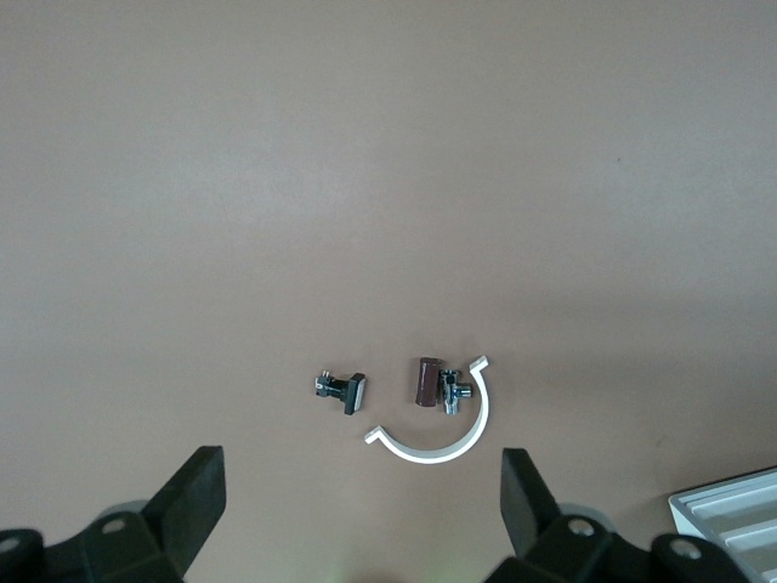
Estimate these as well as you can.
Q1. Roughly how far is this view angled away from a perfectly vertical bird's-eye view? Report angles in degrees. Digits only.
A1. 8

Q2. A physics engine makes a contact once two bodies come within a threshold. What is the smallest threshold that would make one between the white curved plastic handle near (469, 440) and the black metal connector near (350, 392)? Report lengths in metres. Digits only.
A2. 0.037

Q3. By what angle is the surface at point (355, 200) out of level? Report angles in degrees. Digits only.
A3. 0

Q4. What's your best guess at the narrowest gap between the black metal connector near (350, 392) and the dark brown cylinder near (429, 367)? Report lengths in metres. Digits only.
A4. 0.070

